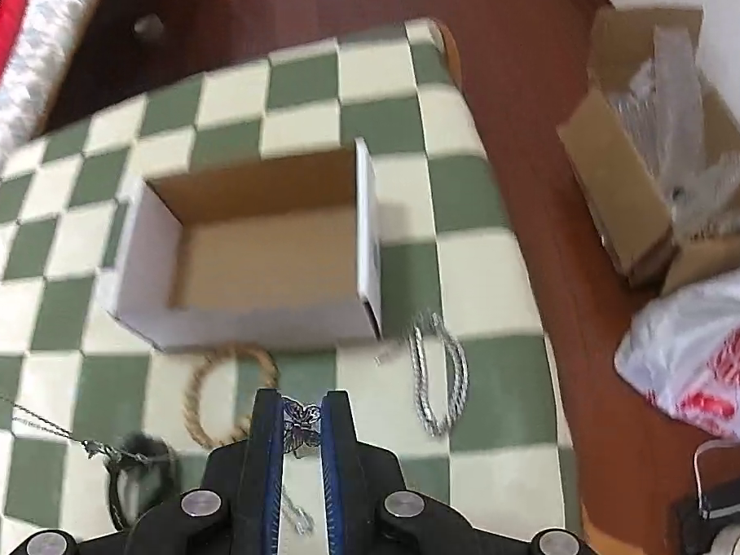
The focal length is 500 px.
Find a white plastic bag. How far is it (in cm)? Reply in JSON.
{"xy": [704, 350], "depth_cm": 49.2}
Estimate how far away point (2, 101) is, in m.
0.651
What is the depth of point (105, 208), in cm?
46.8
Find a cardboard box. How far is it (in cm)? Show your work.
Pixel: (265, 254)
Opposite edges: (236, 164), (251, 341)
Apparent size = sqrt((251 - 236)**2 + (341 - 164)**2) = 178 px
Actual size ~ 12.9 cm
Depth = focal length * actual size / apparent size = 500 * 12.9 / 178 = 36.2 cm
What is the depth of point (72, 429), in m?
0.369
